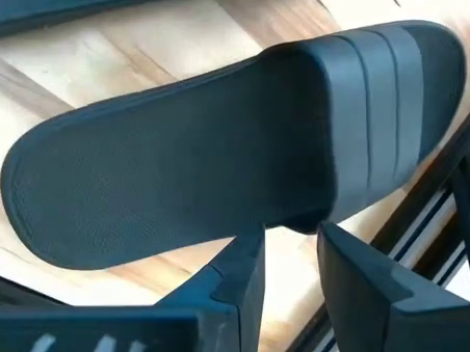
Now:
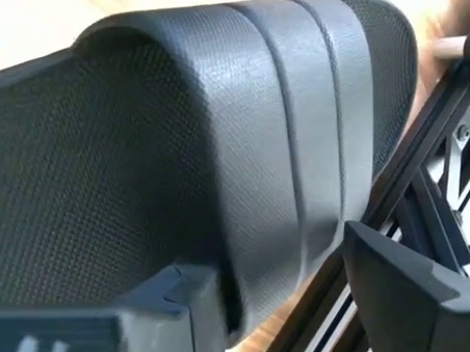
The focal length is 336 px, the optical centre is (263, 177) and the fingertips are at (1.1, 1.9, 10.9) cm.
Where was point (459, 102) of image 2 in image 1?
out of view
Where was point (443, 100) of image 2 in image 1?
out of view
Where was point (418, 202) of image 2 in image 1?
[469, 171]
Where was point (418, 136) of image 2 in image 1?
out of view
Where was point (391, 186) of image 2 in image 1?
[451, 157]
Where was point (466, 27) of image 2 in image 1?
out of view
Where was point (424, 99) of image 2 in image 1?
out of view
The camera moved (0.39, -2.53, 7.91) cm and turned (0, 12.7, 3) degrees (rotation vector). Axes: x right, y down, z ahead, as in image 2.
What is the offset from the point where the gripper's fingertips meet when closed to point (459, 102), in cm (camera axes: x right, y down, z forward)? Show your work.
Same point in image 1: out of view, so can't triangulate
Depth by eye ≈ 20.2 cm
Right of the camera = (x - centre x) × depth / focal length = (459 - 263) × 20.2 / 336 = 11.8 cm
Down from the camera = (y - centre y) × depth / focal length = (102 - 177) × 20.2 / 336 = -4.5 cm
Offset = (right, down, depth) - fingertips = (11.8, -4.5, 20.2) - (1.1, 1.9, 10.9) = (10.7, -6.4, 9.3) cm
Between the fingers? no
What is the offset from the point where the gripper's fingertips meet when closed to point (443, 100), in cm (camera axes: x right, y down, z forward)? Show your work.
Same point in image 1: out of view, so can't triangulate
Depth by eye ≈ 20.6 cm
Right of the camera = (x - centre x) × depth / focal length = (443 - 263) × 20.6 / 336 = 11.0 cm
Down from the camera = (y - centre y) × depth / focal length = (100 - 177) × 20.6 / 336 = -4.7 cm
Offset = (right, down, depth) - fingertips = (11.0, -4.7, 20.6) - (1.1, 1.9, 10.9) = (9.9, -6.6, 9.7) cm
Between the fingers? no
